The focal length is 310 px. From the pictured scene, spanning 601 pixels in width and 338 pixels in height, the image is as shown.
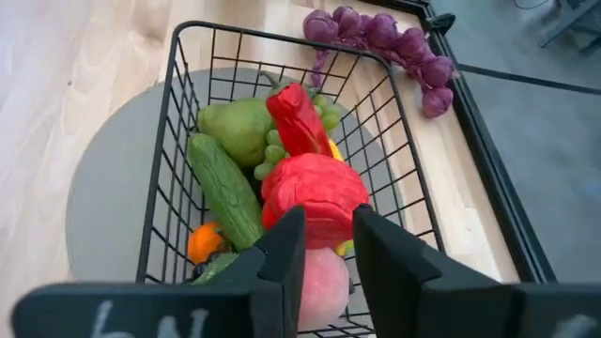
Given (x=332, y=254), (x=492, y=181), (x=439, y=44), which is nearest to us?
(x=332, y=254)

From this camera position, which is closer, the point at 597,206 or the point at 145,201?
the point at 145,201

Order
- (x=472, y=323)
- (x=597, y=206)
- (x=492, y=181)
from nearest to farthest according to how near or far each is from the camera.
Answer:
(x=472, y=323) < (x=492, y=181) < (x=597, y=206)

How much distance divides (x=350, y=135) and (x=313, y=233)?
0.223 m

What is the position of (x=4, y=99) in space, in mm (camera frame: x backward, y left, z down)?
(-315, 313, -74)

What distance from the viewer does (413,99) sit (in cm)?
50.5

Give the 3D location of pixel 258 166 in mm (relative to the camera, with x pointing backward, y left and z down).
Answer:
(-301, 43, -3)

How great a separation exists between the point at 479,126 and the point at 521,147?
1715 mm

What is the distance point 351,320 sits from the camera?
316 mm

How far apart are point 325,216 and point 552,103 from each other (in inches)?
107.53

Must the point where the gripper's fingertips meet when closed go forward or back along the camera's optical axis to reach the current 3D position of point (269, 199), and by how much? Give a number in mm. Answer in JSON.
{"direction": "forward", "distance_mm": 129}

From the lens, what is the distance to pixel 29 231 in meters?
0.271

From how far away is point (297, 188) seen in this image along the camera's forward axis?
229 millimetres

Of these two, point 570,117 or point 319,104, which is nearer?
point 319,104

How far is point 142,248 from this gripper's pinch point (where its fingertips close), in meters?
0.128

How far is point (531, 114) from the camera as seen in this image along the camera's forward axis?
6.716 feet

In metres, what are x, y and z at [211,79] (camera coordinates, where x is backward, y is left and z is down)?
(-0.401, 0.119, -0.120)

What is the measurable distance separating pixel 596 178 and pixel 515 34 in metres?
1.356

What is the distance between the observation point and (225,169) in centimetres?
27.9

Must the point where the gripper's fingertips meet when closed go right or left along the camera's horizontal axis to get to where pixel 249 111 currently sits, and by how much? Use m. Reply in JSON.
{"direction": "left", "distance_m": 0.064}

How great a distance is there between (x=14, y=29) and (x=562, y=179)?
8.020 ft

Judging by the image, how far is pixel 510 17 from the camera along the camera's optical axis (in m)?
2.672

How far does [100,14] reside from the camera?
397 mm

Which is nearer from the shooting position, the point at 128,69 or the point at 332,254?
the point at 332,254

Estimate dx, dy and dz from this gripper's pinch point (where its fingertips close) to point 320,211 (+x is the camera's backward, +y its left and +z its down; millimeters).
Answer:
(-119, -4, 13)

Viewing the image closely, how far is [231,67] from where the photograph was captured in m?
0.423

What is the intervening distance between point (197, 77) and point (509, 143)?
6.585 feet
